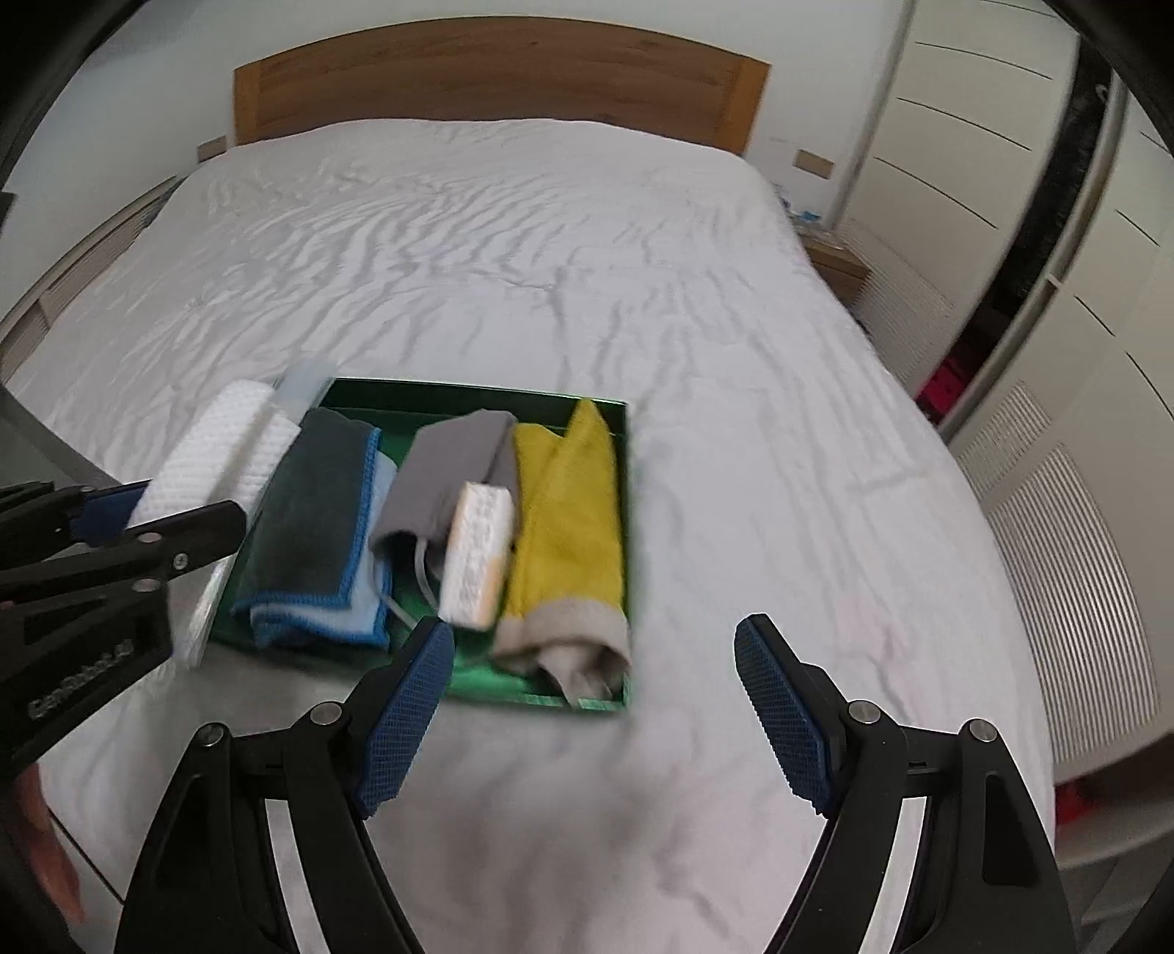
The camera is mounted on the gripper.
Prompt: Can you work out the 3D position of the yellow glove relative to the camera? Please use x forward, y left, z up and give the numbers in cm.
Response: (20.2, 1.4, -0.8)

